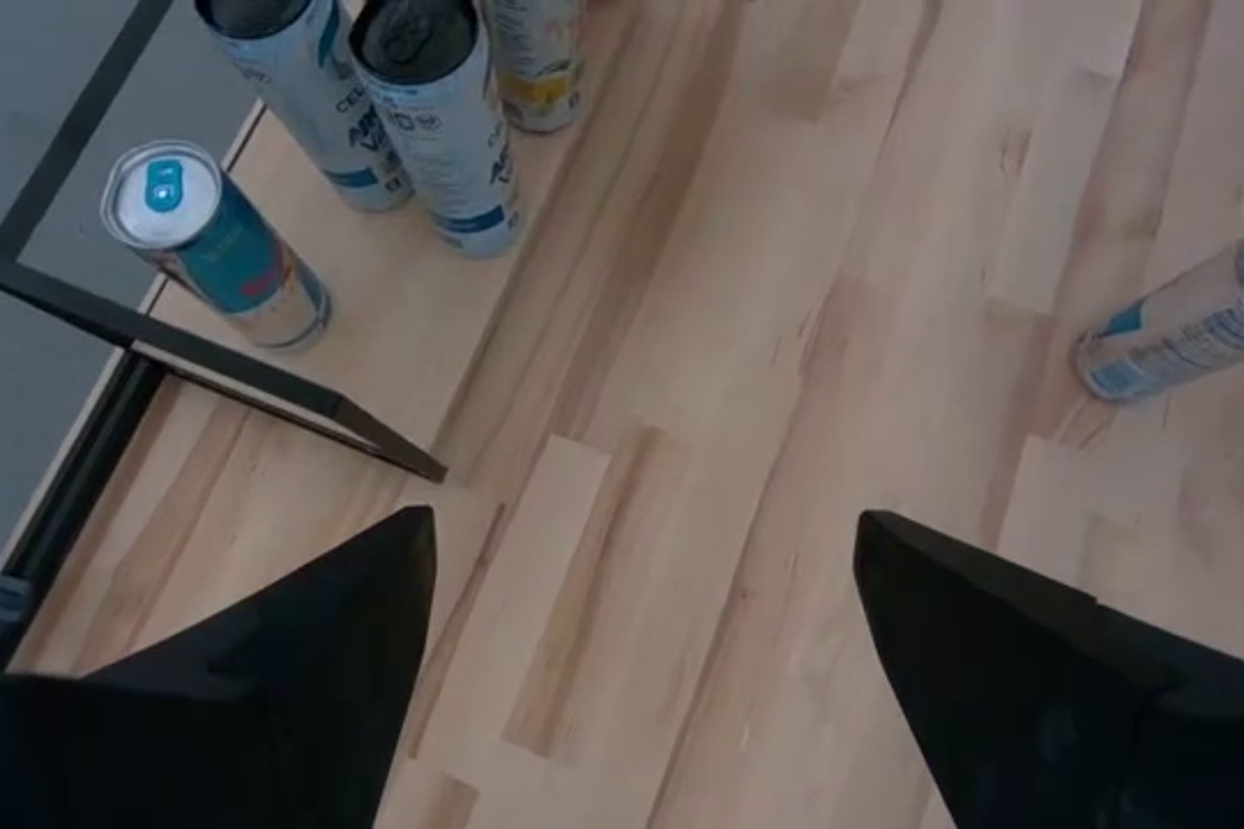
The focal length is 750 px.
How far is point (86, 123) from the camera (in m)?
1.561
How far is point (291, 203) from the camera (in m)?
0.458
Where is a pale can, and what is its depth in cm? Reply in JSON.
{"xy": [554, 84], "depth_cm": 42.7}
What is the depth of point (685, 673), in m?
0.427
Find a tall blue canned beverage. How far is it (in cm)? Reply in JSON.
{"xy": [420, 44], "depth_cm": 30.0}
